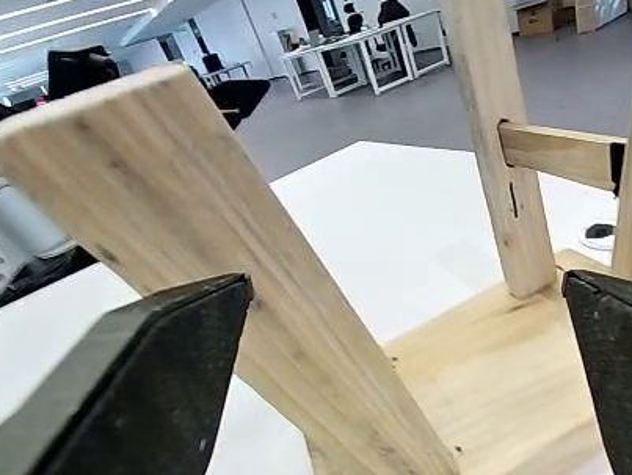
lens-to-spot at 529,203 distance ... 280 millimeters
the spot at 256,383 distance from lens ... 162 millimeters
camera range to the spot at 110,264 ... 129 millimeters
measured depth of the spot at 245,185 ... 130 millimeters
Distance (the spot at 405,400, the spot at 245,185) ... 116 millimeters
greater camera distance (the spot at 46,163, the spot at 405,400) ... the spot at 405,400
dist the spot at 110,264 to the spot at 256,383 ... 62 millimeters
